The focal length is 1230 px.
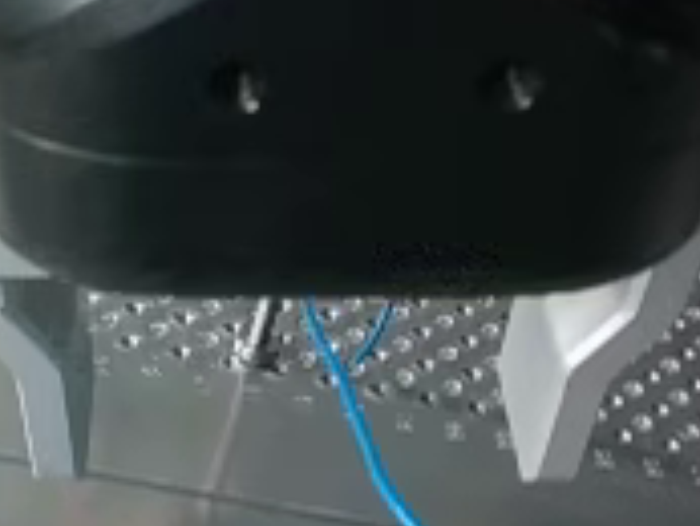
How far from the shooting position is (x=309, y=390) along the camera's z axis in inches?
18.65

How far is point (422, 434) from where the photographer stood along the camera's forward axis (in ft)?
1.545

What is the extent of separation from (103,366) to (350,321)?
0.111m

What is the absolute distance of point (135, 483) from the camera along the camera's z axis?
16.22 inches

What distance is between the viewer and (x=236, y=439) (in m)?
0.442

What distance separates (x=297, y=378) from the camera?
47.6 cm

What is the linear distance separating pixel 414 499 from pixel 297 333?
9.0 centimetres

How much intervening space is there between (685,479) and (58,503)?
246 millimetres

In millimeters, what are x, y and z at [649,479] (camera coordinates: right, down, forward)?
(115, 84, 487)

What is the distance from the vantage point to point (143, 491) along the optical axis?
0.411m

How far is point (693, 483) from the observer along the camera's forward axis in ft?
1.616

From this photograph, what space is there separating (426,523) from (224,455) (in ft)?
0.248

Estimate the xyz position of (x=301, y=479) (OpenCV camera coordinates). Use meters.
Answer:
(-0.017, 0.077, 0.435)

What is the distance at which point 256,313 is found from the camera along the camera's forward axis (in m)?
0.499

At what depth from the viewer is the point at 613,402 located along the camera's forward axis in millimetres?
519

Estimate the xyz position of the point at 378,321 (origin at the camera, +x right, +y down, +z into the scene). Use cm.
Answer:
(1.2, 2.4, 51.4)
